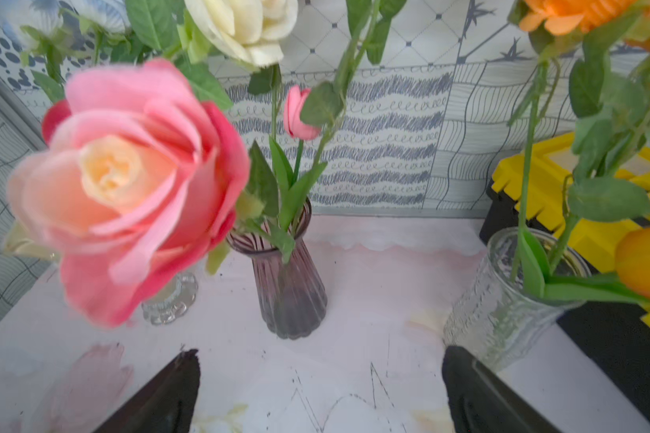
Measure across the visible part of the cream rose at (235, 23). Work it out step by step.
True span ≈ 5.9 cm
Endpoints: (195, 23), (294, 23)
Span in pixels = 294 - 195 = 99 px
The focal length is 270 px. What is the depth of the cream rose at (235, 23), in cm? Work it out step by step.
Distance = focal length * true span / span in pixels = 270 * 5.9 / 99 = 16.1 cm
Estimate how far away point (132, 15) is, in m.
0.19
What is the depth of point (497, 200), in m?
0.40
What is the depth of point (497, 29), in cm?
35.0
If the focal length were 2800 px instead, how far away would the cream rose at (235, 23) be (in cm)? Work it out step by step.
Distance = focal length * true span / span in pixels = 2800 * 5.9 / 99 = 166.9 cm
